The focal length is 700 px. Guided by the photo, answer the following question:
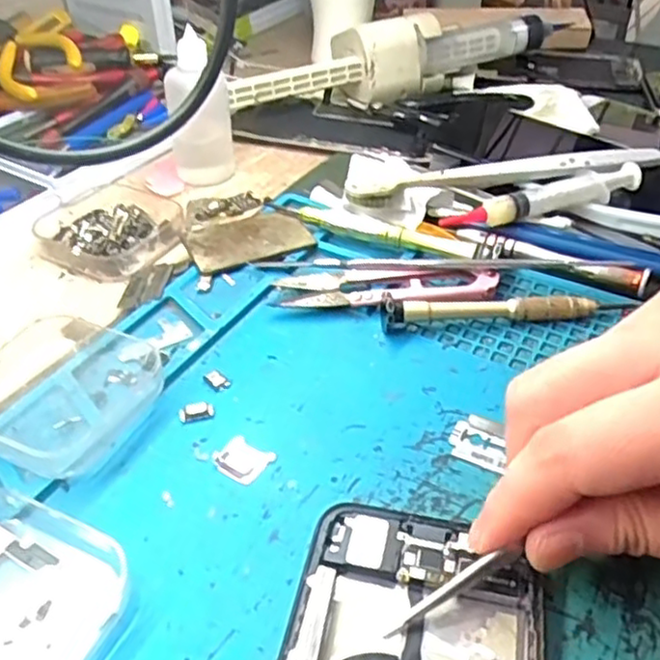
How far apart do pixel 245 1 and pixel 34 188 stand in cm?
39.7

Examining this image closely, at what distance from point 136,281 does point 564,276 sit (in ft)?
0.67

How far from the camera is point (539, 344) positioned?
29.7 centimetres

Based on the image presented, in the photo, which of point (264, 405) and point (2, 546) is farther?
point (264, 405)

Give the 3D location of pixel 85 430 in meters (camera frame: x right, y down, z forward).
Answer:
(-0.090, 0.037, 0.256)

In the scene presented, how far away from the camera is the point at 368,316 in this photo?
12.20 inches

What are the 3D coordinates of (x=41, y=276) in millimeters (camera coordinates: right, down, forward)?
(-143, -27, 347)

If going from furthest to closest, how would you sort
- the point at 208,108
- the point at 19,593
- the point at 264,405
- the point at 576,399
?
the point at 208,108 > the point at 264,405 > the point at 19,593 > the point at 576,399

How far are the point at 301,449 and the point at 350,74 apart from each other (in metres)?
0.31

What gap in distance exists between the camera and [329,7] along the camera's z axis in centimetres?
50.6

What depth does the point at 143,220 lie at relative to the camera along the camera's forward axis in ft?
1.22

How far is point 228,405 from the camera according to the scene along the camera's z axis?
270mm

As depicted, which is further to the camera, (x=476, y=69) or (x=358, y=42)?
(x=476, y=69)

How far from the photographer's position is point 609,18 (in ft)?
3.58

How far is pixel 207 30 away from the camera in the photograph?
564mm

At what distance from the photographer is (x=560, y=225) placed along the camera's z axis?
0.35 m

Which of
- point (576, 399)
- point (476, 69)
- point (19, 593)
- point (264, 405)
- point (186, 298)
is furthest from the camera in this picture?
point (476, 69)

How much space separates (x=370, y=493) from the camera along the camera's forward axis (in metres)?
0.24

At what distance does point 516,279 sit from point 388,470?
12.9 cm

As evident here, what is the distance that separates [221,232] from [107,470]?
0.477 ft

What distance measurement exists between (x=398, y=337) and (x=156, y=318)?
10.8 cm

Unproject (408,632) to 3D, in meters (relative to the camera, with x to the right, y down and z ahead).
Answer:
(0.023, 0.087, 0.202)

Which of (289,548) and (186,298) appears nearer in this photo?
(289,548)
